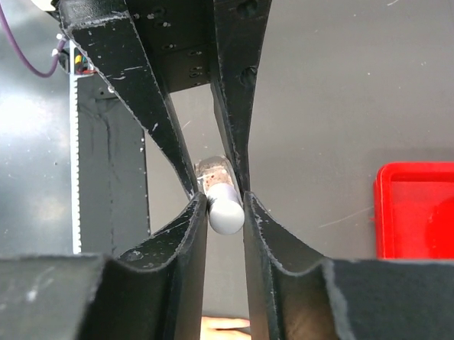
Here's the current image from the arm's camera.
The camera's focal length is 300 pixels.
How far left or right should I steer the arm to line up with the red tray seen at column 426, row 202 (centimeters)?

29.1 cm right, more or less.

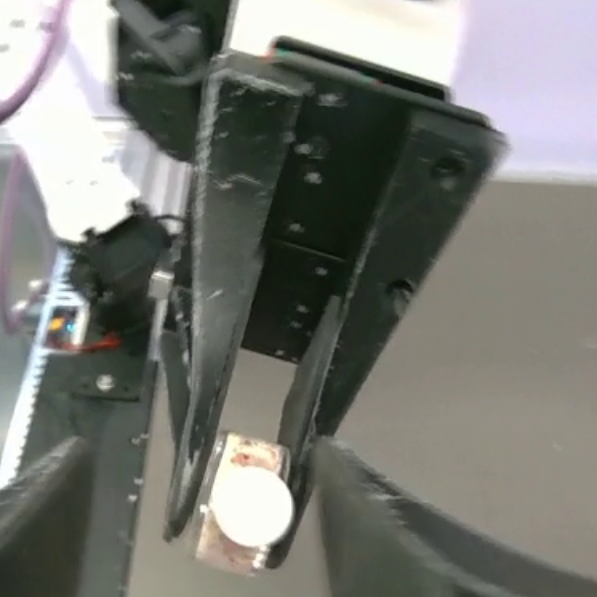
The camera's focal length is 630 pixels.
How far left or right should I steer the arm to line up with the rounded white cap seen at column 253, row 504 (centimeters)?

1.2 cm right, more or less.

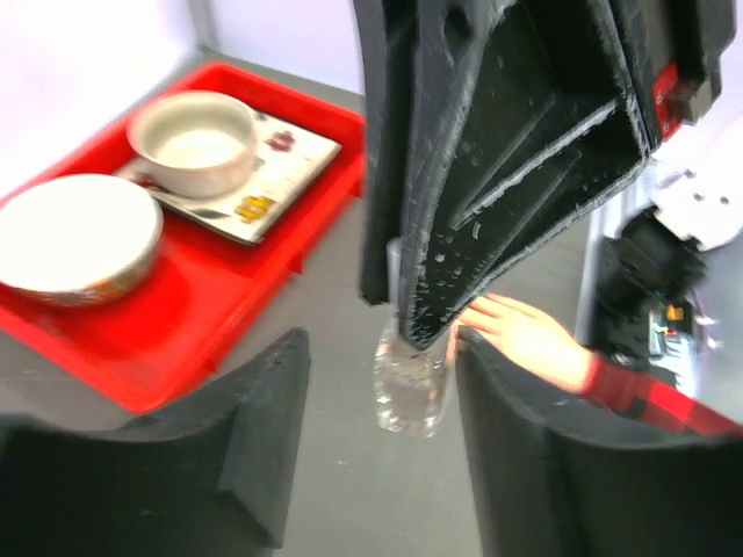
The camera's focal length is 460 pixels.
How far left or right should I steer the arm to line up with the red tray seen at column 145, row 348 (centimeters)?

24.1 cm left, more or less.

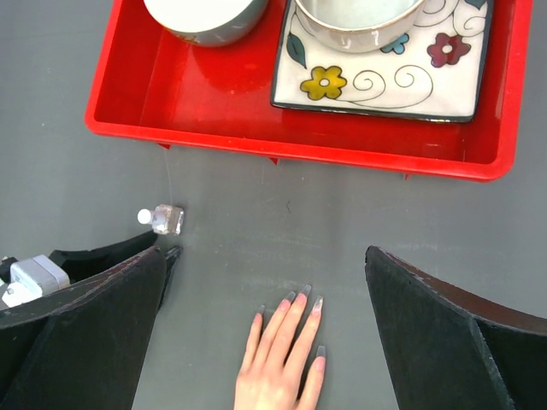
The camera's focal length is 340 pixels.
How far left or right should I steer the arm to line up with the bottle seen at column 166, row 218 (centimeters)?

12.2 cm left, more or less.

